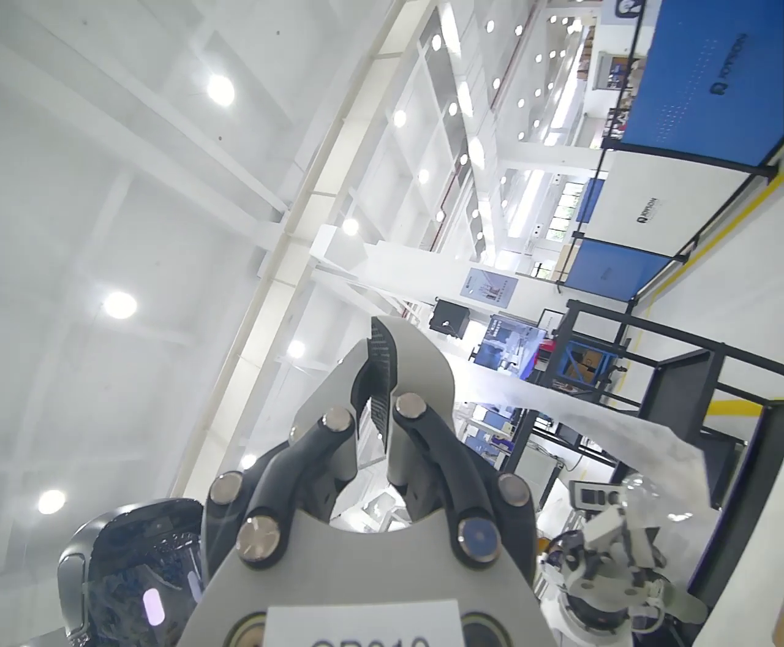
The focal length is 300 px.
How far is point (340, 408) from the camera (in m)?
0.087
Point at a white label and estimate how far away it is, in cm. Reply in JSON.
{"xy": [414, 623], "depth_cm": 4.7}
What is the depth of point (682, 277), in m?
2.684
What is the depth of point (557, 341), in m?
0.811
